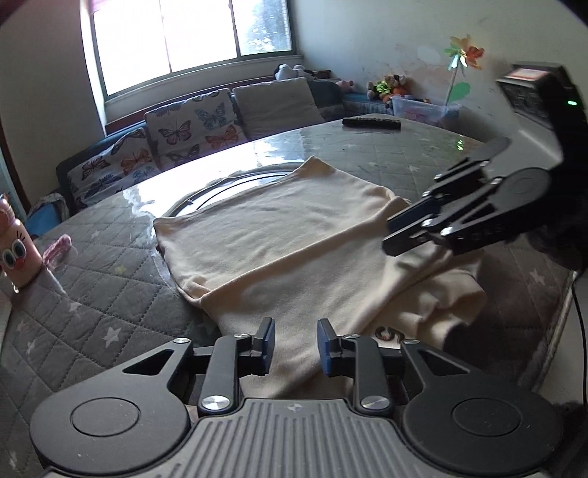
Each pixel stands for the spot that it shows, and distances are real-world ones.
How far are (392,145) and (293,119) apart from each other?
1.569 m

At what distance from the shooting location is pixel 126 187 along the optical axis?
1.349 meters

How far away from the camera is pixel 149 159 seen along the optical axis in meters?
1.515

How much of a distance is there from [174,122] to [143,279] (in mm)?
1667

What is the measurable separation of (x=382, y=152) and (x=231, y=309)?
44.2 centimetres

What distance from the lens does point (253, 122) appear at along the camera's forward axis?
5.872 feet

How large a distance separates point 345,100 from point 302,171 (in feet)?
6.775

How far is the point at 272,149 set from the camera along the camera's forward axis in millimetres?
573

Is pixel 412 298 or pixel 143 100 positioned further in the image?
pixel 143 100

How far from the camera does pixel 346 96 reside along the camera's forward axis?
2.059 meters

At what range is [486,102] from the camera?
1173mm

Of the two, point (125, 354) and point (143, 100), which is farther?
point (143, 100)

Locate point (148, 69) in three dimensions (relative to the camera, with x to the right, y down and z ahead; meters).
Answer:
(-1.439, -1.814, 1.886)

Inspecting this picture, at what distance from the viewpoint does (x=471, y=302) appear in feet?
0.589

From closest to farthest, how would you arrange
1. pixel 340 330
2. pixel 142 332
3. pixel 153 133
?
pixel 340 330 → pixel 142 332 → pixel 153 133

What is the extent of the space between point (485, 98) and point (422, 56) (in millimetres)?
586

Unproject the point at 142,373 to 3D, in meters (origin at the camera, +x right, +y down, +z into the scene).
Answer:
(-0.049, 0.037, 0.071)

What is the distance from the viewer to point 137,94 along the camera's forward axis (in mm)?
1851

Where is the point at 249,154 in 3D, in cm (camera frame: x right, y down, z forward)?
(-10.3, -22.5, 56.8)

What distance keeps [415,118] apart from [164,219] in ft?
5.684

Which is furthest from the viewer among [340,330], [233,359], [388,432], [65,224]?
[65,224]

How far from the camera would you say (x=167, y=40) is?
5.936 feet
